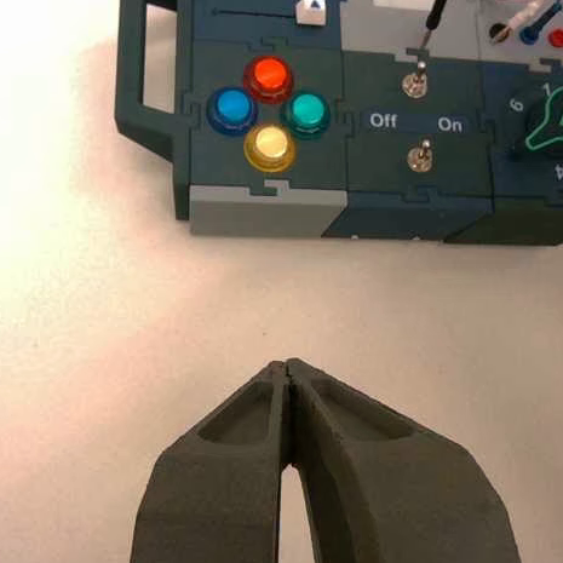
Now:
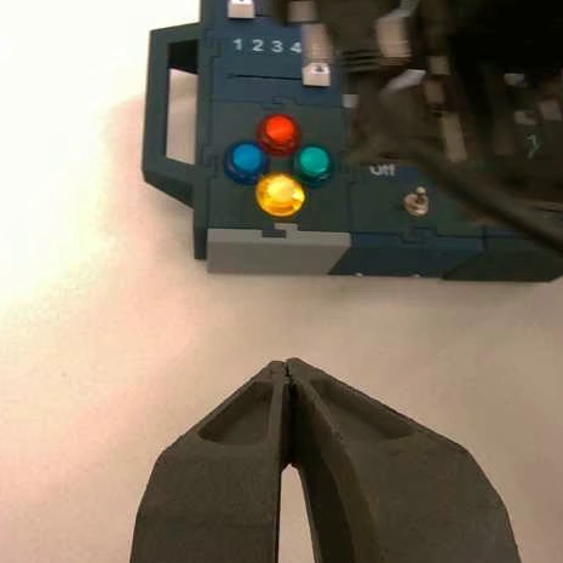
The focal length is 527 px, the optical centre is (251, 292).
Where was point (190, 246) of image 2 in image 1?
[171, 205]
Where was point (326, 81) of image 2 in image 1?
[322, 19]
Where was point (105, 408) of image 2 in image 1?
[81, 382]
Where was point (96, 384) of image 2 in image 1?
[70, 356]
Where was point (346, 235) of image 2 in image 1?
[343, 194]
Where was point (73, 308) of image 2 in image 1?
[43, 273]
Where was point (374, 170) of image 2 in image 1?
[374, 121]
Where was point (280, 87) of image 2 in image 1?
[270, 26]
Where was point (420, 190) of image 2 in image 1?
[425, 144]
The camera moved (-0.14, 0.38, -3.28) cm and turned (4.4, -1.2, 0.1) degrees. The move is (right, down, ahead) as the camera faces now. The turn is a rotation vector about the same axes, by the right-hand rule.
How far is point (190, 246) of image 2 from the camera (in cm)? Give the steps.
Match in image 1: (171, 205)
Lens distortion: small
Corrected for the turn = (171, 205) rotated by (-4.4, 1.2, -0.1) degrees = (183, 246)
Disparity in x = 183 - 190 = -7 px, too small to triangulate
Estimated depth ≈ 44.4 cm
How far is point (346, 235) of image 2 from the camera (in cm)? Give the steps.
Match in image 1: (343, 194)
Lens distortion: small
Corrected for the turn = (343, 194) rotated by (-4.4, 1.2, -0.1) degrees = (353, 235)
Disparity in x = 353 - 346 = 7 px, too small to triangulate
Estimated depth ≈ 36.6 cm
